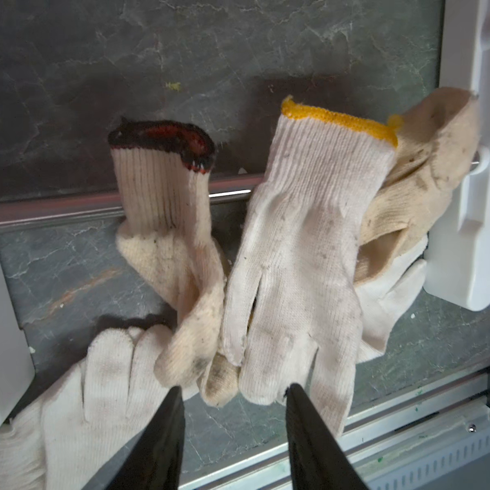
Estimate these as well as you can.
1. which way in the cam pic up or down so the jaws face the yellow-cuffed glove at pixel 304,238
up
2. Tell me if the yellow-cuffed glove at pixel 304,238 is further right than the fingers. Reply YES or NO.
YES
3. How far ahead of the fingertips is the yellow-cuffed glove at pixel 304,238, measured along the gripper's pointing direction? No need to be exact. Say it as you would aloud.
three inches
